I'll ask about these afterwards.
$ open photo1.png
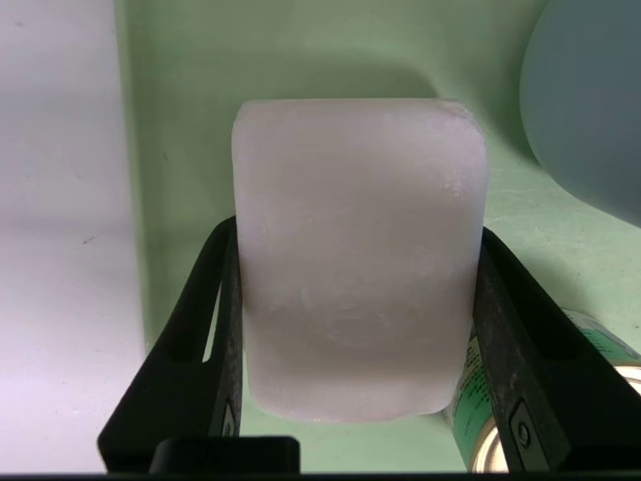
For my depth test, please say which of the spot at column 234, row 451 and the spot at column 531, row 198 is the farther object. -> spot at column 531, row 198
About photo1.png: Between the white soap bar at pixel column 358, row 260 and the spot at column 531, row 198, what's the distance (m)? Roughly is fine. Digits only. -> 0.06
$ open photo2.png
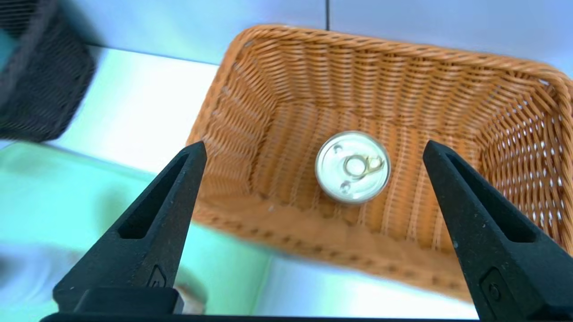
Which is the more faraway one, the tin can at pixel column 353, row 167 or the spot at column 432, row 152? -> tin can at pixel column 353, row 167
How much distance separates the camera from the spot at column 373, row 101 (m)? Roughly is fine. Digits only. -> 0.30
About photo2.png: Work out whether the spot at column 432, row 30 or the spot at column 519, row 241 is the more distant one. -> spot at column 432, row 30
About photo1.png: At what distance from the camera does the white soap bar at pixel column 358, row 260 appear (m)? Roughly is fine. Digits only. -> 0.11
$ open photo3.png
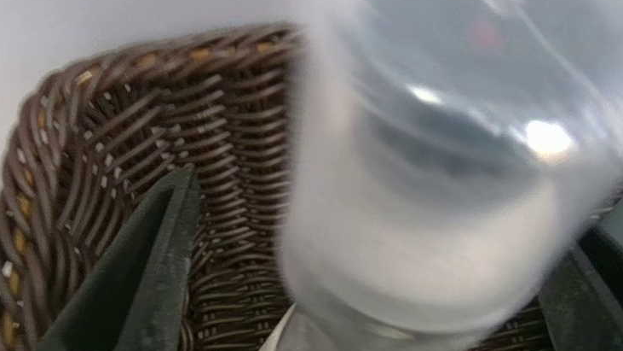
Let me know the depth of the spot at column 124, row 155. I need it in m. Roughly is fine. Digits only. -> 0.18
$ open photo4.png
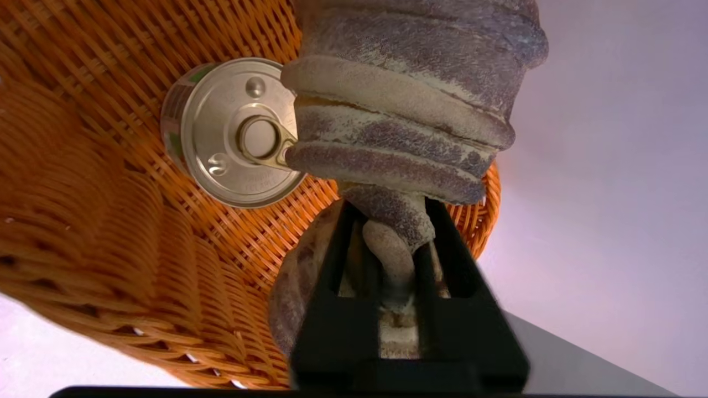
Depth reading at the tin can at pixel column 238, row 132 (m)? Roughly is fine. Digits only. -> 0.16
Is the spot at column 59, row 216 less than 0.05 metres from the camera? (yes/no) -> no
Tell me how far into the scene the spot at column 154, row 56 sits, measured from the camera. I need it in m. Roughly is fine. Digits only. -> 0.16
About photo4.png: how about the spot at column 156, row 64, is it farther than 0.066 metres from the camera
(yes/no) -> yes
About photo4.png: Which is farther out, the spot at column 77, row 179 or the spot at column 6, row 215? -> spot at column 77, row 179
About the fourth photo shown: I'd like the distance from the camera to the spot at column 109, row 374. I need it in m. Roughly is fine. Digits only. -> 0.19
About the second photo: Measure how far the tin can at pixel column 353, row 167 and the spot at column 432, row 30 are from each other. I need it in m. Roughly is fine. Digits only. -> 0.13
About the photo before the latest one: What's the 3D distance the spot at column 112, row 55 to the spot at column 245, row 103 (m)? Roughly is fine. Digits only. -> 0.04
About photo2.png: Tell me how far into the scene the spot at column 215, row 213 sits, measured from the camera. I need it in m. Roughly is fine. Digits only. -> 0.23
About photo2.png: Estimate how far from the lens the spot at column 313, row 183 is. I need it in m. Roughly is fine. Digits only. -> 0.30
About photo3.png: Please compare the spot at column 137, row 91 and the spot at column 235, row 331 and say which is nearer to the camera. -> spot at column 137, row 91
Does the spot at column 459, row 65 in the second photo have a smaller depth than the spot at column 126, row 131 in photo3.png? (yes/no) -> no
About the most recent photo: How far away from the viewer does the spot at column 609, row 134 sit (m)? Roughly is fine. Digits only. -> 0.21
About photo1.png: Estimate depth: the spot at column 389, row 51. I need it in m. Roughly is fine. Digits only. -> 0.11
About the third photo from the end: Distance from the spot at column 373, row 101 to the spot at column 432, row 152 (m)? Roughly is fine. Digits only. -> 0.20
